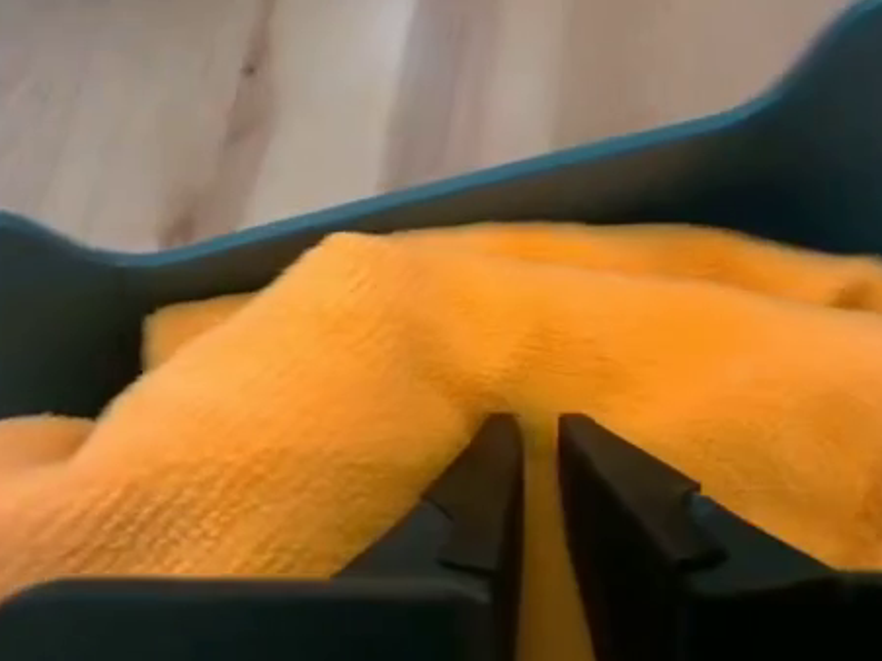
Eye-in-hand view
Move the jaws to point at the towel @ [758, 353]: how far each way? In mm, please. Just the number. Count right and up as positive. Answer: (36, 18)
